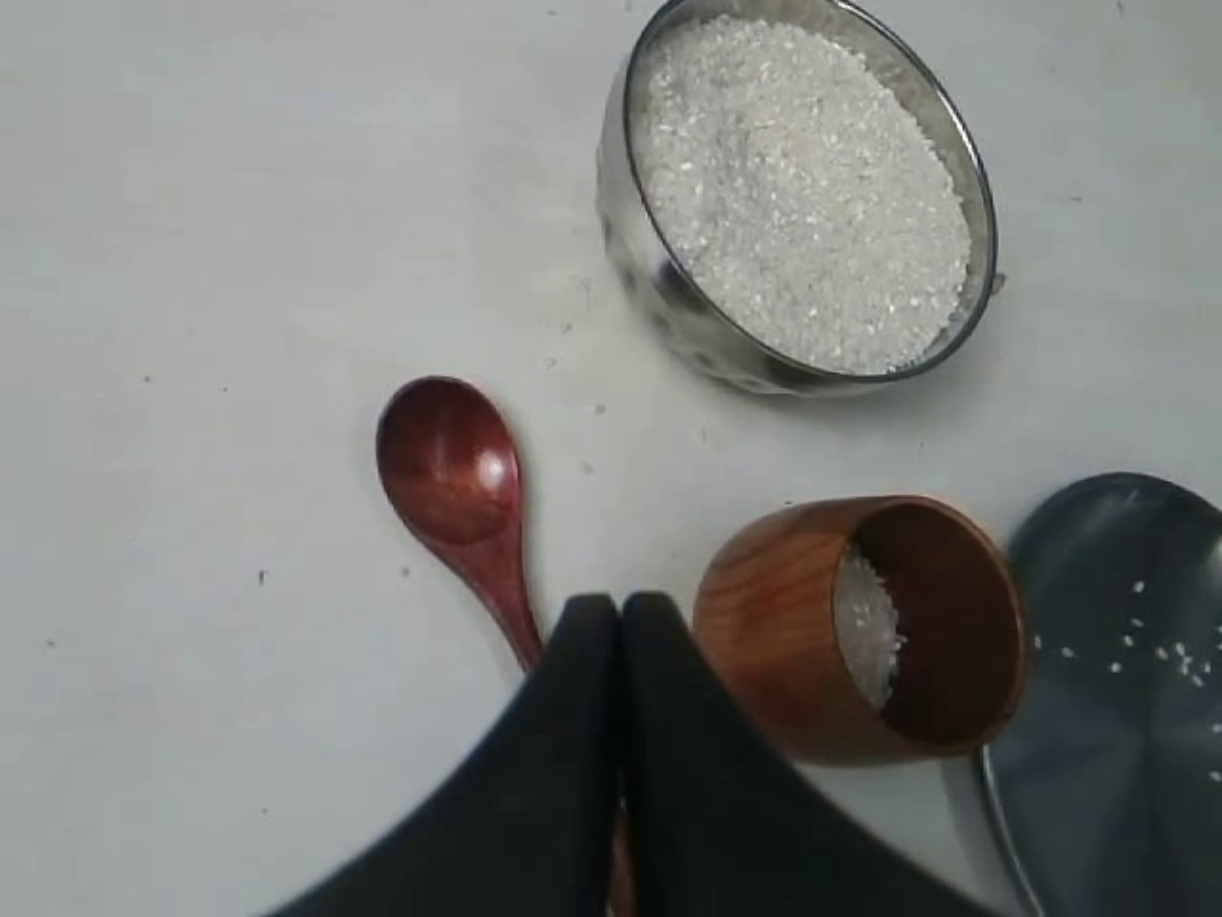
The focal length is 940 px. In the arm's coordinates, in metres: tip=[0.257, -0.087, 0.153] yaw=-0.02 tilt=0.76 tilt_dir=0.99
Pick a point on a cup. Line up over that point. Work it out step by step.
Cup: at (871, 627)
Spot straight below the gripper: (349, 670)
Offset right in the image ≈ 0.155 m
Offset up in the image ≈ 0.014 m
Image right, in the arm's axes = (cos(yaw), sin(yaw)) = (cos(-0.02), sin(-0.02)) = (1.000, -0.020)
Image up, in the arm's axes = (-sin(yaw), cos(yaw)) = (0.020, 1.000)
Move = offset right · image right + offset up · image up = 0.155 · (1.000, -0.020) + 0.014 · (0.020, 1.000) = (0.155, 0.011) m
New position = tip + move = (0.257, -0.087) + (0.155, 0.011) = (0.412, -0.076) m
Length of the move = √(0.155² + 0.011²) = 0.155 m
Lined up already (within 0.02 m)? 0.155 ≥ 0.02, so no
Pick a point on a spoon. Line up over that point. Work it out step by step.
Spoon: at (457, 490)
Spot straight below the gripper: (349, 670)
Offset right in the image ≈ 0.026 m
Offset up in the image ≈ 0.052 m
Image right, in the arm's axes = (cos(yaw), sin(yaw)) = (cos(-0.02), sin(-0.02)) = (1.000, -0.020)
Image up, in the arm's axes = (-sin(yaw), cos(yaw)) = (0.020, 1.000)
Move = offset right · image right + offset up · image up = 0.026 · (1.000, -0.020) + 0.052 · (0.020, 1.000) = (0.027, 0.051) m
New position = tip + move = (0.257, -0.087) + (0.027, 0.051) = (0.284, -0.036) m
Length of the move = √(0.027² + 0.051²) = 0.058 m
Lined up already (within 0.02 m)? 0.058 ≥ 0.02, so no
